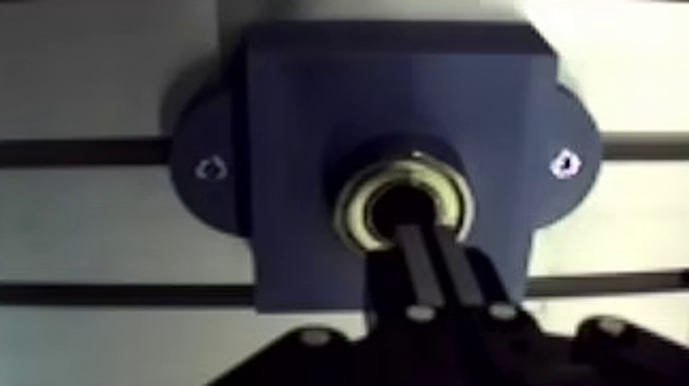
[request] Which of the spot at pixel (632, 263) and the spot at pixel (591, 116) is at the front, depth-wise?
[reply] The spot at pixel (591, 116)
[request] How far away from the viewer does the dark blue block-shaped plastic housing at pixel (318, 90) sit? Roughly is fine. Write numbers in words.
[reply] Seven inches
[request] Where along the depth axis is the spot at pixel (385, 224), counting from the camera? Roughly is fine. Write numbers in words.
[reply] Eight inches
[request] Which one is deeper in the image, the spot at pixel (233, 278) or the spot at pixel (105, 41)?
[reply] The spot at pixel (233, 278)
